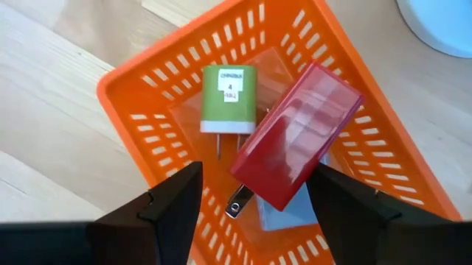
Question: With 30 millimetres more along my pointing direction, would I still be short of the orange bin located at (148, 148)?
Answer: No.

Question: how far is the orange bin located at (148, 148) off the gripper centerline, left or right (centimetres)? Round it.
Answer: 5 centimetres to the left.

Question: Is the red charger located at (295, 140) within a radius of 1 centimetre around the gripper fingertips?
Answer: No.

